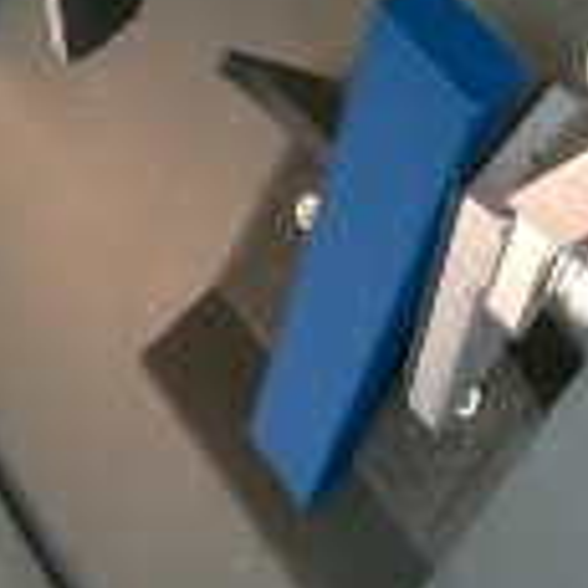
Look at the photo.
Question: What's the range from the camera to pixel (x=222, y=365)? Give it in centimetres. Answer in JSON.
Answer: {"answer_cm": 31.4}

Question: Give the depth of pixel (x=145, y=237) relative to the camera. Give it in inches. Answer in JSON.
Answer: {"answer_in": 13.8}

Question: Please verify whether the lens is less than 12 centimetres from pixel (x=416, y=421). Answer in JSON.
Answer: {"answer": false}

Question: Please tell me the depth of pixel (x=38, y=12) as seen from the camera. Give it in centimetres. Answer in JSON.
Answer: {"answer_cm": 37.1}

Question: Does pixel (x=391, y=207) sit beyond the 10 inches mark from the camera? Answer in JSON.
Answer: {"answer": false}

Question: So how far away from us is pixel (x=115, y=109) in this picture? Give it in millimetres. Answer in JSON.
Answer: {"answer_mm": 355}

